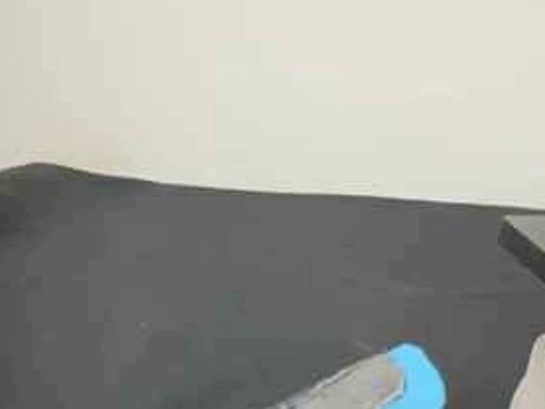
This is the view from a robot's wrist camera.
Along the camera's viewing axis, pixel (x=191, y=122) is 1.02m out.
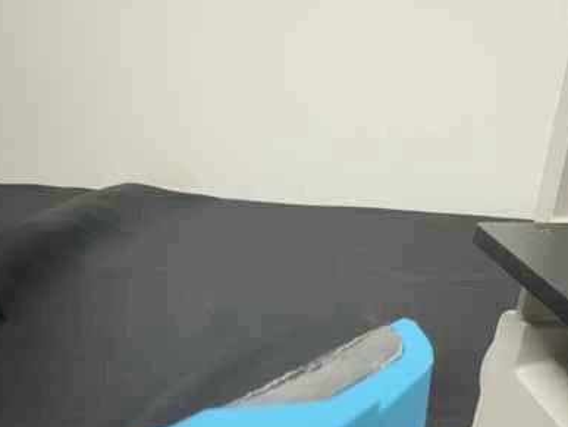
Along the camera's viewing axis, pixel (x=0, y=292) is 0.62m out.
